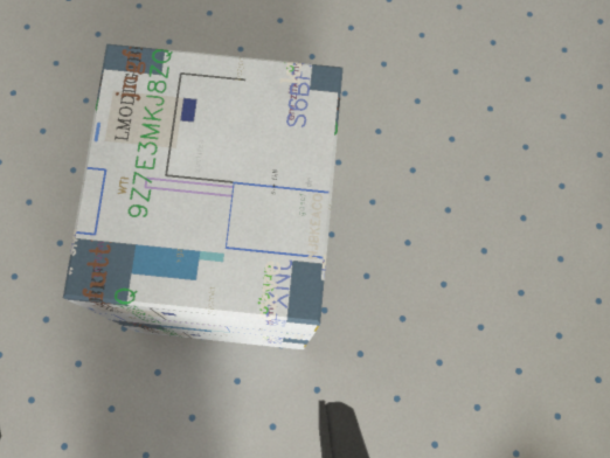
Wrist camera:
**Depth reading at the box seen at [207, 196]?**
16.5 cm.

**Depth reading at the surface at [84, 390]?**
24.0 cm.

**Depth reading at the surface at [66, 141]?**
26.1 cm.

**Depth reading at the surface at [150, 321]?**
19.7 cm.

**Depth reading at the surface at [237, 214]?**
16.4 cm.

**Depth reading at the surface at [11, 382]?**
23.9 cm.

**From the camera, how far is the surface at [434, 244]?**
25.8 cm.

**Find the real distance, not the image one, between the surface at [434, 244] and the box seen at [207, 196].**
11.9 cm.

